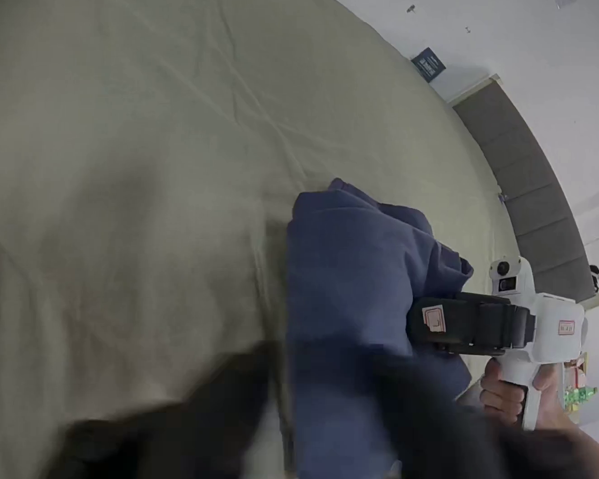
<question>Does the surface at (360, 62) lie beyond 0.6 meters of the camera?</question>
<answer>no</answer>
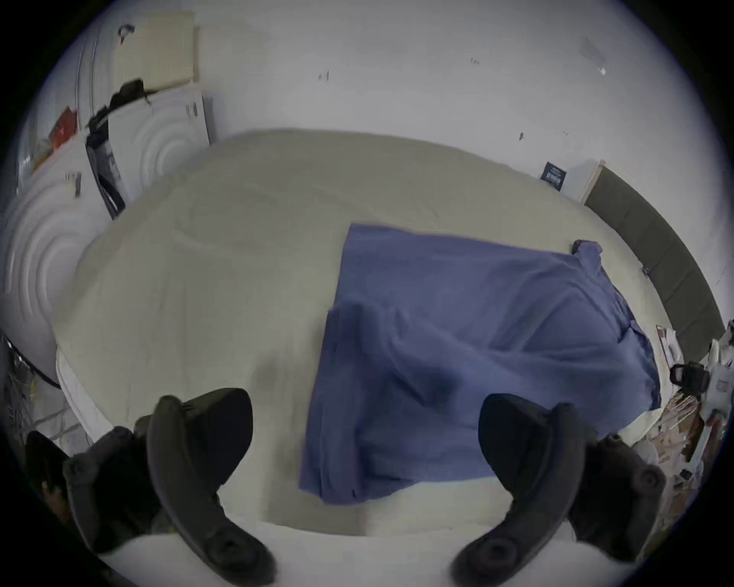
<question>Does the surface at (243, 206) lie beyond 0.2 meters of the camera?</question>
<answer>yes</answer>
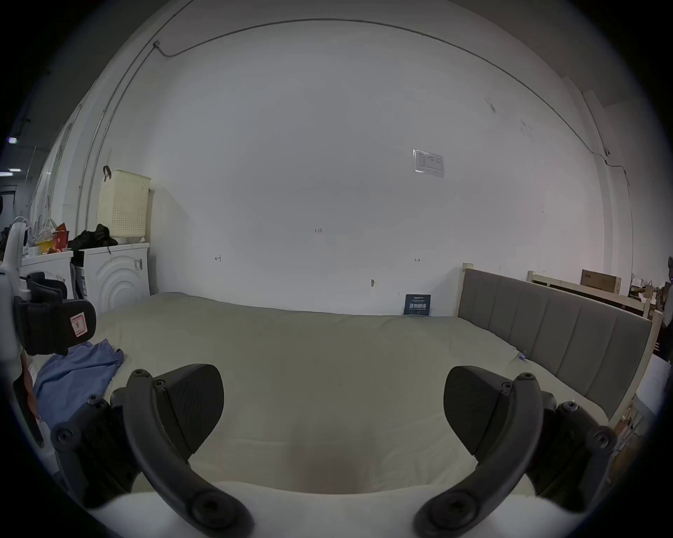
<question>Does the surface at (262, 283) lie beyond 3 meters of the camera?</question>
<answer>no</answer>
